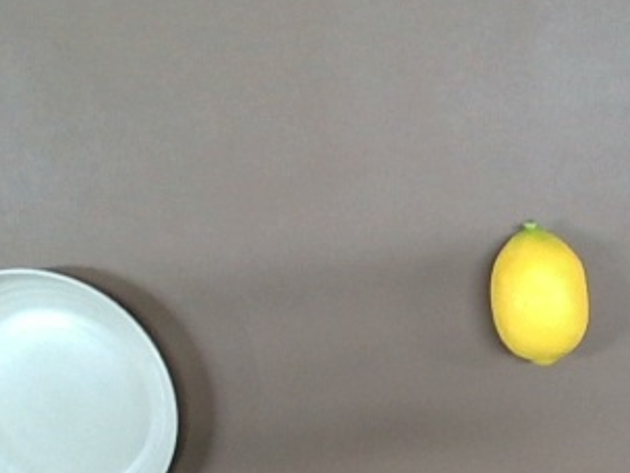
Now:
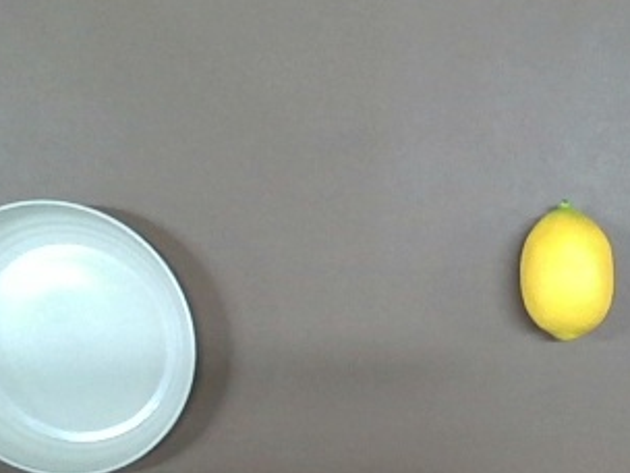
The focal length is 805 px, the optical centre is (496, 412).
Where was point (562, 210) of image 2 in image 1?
[528, 232]
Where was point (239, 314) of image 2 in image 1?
[216, 360]
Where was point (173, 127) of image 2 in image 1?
[126, 179]
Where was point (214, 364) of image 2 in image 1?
[198, 411]
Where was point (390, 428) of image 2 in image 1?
[379, 460]
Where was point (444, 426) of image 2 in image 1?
[432, 454]
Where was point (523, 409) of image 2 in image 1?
[510, 432]
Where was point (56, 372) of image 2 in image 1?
[47, 432]
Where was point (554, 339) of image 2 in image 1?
[532, 364]
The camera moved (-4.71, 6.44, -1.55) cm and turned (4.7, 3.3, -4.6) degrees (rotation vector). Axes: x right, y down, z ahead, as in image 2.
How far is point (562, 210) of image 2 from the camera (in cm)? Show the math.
Same point in image 1: (528, 232)
Lens distortion: small
Corrected for the turn = (528, 232) rotated by (-4.7, -3.3, 4.6) degrees = (493, 302)
Disparity in y = 302 - 210 = 92 px
Pixels from centre = 302 - 412 = -110 px
Depth = (focal length × move down - pixels from centre × move ahead) / disparity = (805 × 6.44 - (-110) × (-1.55)) / 92 = (5184.2 - 170.5) / 92 = 5013.7 / 92 = 54.5 cm
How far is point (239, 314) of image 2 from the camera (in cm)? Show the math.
Same point in image 1: (216, 360)
Lens distortion: small
Corrected for the turn = (216, 360) rotated by (-4.7, -3.3, 4.6) degrees = (166, 401)
Disparity in y = 401 - 314 = 87 px
Pixels from centre = 401 - 412 = -11 px
Depth = (focal length × move down - pixels from centre × move ahead) / disparity = (805 × 6.44 - (-11) × (-1.55)) / 87 = (5184.2 - 17.05) / 87 = 5167.15 / 87 = 59.4 cm
